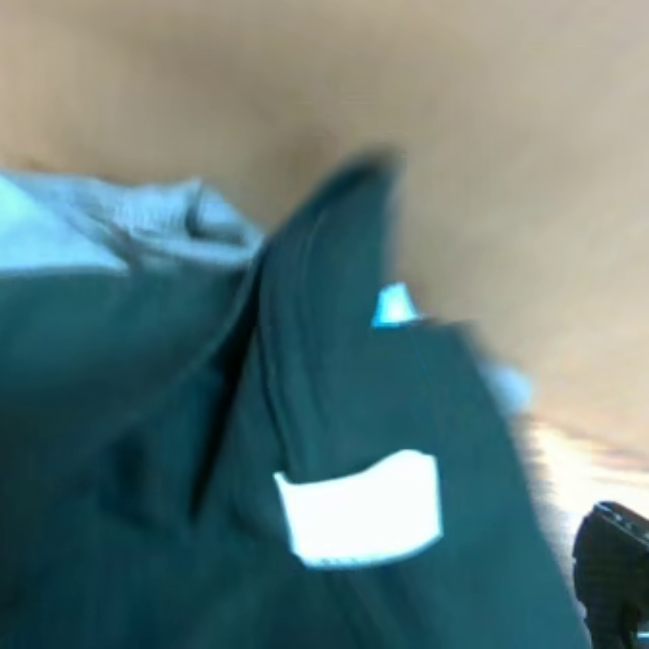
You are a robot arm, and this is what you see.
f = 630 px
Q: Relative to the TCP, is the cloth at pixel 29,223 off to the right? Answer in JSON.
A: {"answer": false}
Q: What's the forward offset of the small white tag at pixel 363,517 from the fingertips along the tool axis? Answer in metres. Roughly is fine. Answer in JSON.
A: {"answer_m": 0.05}
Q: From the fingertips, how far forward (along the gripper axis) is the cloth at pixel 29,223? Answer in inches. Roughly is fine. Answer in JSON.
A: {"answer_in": 6}
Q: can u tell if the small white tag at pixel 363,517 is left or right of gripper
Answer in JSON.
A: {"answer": "right"}
